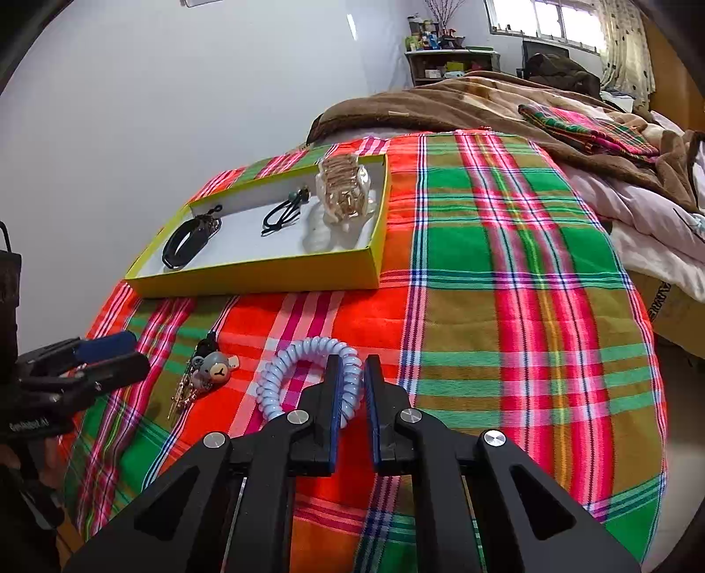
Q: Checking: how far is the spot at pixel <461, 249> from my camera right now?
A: 17.2 cm
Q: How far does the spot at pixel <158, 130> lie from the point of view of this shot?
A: 61.2 cm
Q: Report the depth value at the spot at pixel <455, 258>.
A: 16.9 cm
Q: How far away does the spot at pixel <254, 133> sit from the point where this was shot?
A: 93.1 cm
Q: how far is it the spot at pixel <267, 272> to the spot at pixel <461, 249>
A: 13.1 cm
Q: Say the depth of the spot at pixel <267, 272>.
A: 17.1 cm
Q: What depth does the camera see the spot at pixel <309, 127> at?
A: 114.0 cm
